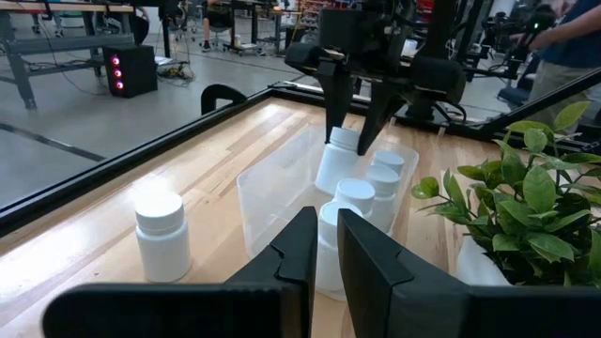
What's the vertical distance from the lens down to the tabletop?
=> 0.217 metres.
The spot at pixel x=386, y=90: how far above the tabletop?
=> 0.153 metres.
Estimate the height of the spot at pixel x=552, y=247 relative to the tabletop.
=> 0.112 metres.
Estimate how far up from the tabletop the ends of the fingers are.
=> 0.149 metres.
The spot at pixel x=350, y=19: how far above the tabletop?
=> 0.211 metres.
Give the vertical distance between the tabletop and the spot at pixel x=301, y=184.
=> 0.000 metres.
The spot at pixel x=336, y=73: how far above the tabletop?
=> 0.157 metres.
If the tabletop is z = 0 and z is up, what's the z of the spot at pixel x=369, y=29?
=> 0.206 metres.
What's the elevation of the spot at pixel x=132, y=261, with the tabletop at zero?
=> 0.000 metres.
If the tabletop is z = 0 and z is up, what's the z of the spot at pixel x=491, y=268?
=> 0.061 metres.
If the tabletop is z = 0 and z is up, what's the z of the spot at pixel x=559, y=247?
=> 0.113 metres.
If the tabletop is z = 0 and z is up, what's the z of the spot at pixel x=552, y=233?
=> 0.112 metres.
